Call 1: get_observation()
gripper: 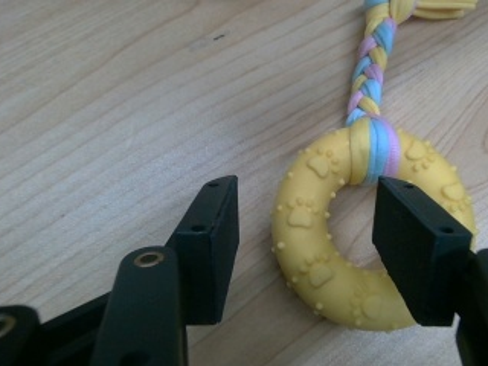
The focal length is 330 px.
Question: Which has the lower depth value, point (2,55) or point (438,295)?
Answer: Point (438,295).

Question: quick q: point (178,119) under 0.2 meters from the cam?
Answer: Yep.

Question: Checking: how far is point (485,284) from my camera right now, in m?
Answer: 0.057 meters.

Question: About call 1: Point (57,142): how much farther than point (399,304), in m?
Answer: 0.051 meters.

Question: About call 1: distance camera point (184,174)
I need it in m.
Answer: 0.132 meters.

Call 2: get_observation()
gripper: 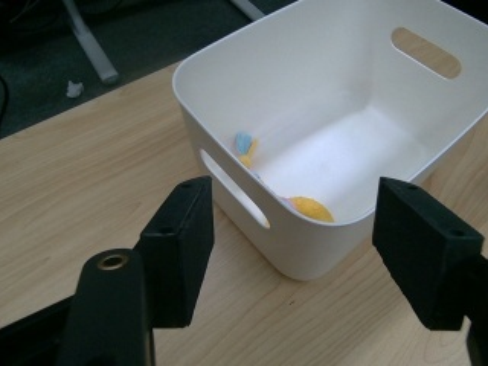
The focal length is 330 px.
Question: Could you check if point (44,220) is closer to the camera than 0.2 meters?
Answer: Nope.

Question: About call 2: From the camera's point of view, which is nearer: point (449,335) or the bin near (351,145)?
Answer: Point (449,335).

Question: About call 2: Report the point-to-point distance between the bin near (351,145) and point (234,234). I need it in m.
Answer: 0.176 meters.

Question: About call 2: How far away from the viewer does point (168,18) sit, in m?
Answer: 1.597 meters.

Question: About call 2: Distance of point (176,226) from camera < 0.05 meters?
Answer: Nope.

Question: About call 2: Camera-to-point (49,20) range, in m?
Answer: 1.581 meters.

